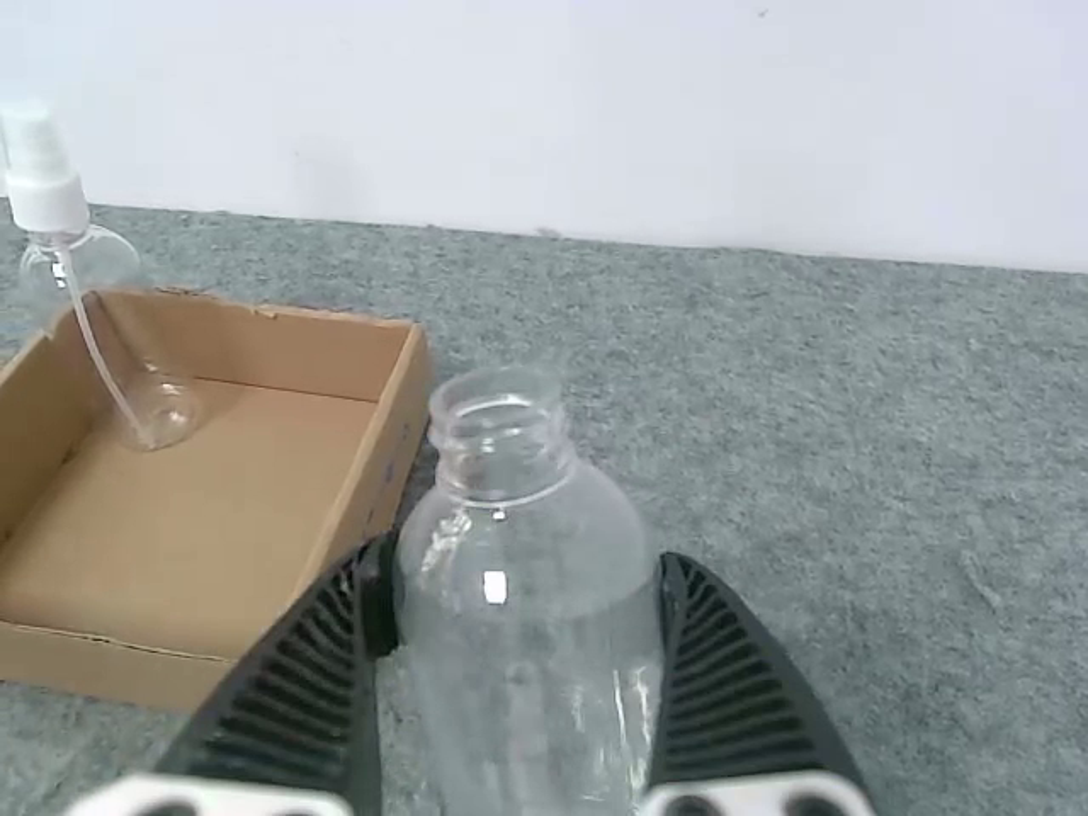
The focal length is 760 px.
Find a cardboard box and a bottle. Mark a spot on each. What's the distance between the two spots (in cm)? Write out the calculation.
Cardboard box: at (148, 565), depth ~ 28.9 cm
Bottle: at (77, 264), depth ~ 28.7 cm
Gap across the image ~ 11.5 cm
Depth gap = 28.9 - 28.7 = 0.2 cm
Straight-line distance = sqrt(gap across the image**2 + depth gap**2) = sqrt(11.5**2 + 0.2**2) = 11.5 cm
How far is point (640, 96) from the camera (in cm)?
37.5
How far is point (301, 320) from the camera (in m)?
0.317
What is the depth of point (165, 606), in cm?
27.9
